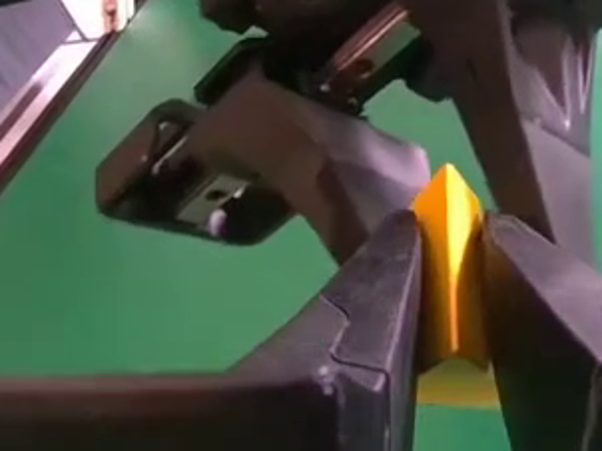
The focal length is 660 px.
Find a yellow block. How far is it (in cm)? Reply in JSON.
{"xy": [455, 384], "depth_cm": 9.5}
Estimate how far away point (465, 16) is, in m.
0.126
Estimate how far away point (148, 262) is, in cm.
33.7
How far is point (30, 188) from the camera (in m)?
0.419
